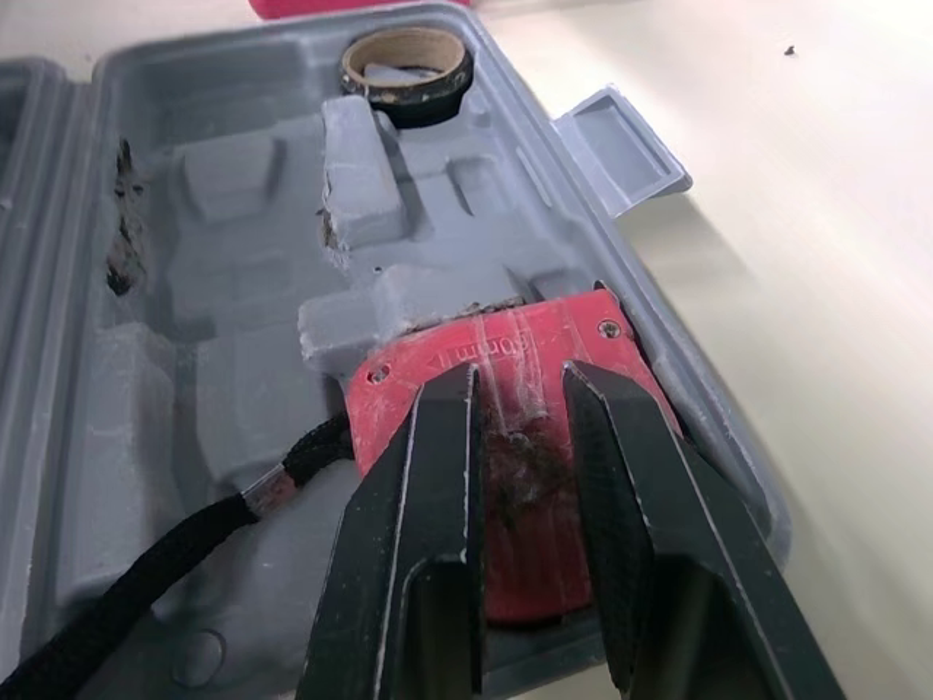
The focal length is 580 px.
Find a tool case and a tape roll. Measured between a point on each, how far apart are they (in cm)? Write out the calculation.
Tool case: at (164, 247), depth ≈ 15.7 cm
Tape roll: at (429, 73), depth ≈ 19.5 cm
Gap across the image ≈ 9.6 cm
Depth gap = 19.5 - 15.7 = 3.8 cm
Distance = √(gap across the image² + depth gap²) = √(9.6² + 3.8²) = 10.3 cm
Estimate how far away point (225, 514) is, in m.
0.105
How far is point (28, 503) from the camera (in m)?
0.095
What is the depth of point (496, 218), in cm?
15.8
